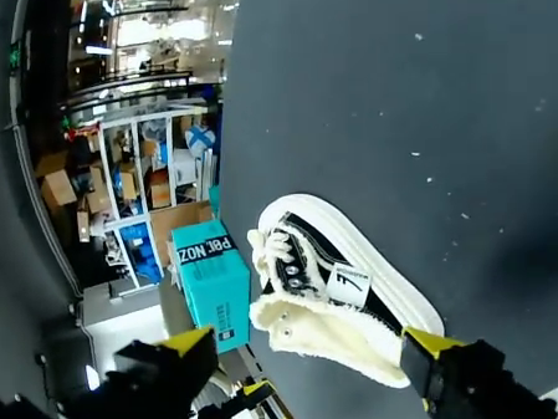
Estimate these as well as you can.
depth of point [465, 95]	13.1 cm
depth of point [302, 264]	23.3 cm
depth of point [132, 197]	256.0 cm
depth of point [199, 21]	320.0 cm
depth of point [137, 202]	283.1 cm
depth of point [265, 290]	23.6 cm
